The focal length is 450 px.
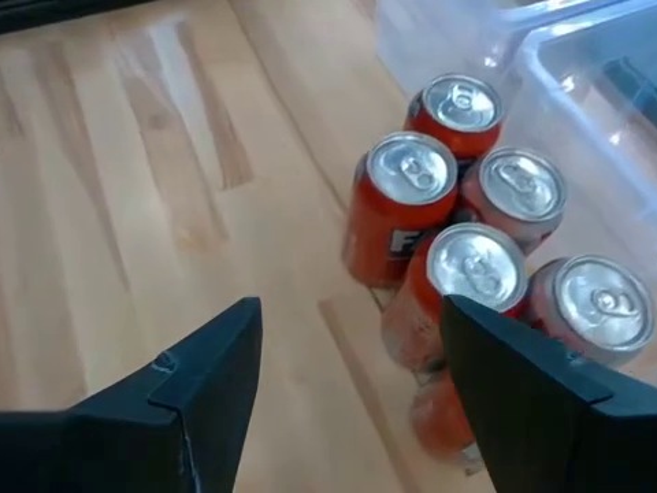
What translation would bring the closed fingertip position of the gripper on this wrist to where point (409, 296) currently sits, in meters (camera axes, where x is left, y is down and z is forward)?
(-0.038, 0.010, 0.148)

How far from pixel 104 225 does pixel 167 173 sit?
0.232 ft

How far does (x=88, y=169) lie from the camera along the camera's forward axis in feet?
1.294

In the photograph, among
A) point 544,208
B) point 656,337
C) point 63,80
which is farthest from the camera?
point 63,80

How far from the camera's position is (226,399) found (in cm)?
7.6

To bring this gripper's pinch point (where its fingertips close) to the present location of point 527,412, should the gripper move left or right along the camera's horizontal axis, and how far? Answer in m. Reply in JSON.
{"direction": "right", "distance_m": 0.026}

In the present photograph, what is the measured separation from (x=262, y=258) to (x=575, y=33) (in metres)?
0.276

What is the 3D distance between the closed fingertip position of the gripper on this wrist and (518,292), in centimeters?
15.7

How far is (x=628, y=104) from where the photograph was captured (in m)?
0.480

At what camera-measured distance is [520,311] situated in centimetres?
24.9

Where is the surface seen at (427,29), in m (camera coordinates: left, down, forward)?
(-0.086, -0.187, 0.385)

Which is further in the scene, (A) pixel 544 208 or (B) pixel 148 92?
(B) pixel 148 92

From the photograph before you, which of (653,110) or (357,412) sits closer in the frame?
(357,412)

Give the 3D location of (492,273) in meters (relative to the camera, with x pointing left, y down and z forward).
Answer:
(-0.088, 0.014, 0.241)

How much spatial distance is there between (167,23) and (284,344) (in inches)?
15.06

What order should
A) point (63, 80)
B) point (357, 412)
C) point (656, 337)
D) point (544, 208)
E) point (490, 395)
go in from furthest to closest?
point (63, 80) > point (656, 337) > point (357, 412) > point (544, 208) > point (490, 395)

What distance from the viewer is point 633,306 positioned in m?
0.238

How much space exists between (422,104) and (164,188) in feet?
0.760

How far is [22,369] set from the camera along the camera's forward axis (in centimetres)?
31.4

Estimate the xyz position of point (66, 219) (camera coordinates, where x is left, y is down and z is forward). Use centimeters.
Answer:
(22.1, -2.3, 37.0)

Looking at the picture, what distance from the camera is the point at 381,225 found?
0.277 m

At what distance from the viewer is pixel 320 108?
447 millimetres

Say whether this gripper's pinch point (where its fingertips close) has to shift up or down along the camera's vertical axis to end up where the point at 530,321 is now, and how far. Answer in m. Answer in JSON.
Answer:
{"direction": "down", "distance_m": 0.023}

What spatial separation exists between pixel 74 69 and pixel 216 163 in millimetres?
194

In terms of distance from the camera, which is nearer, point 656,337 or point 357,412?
point 357,412

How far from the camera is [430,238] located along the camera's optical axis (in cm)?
25.5

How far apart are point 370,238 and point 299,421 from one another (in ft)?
0.452
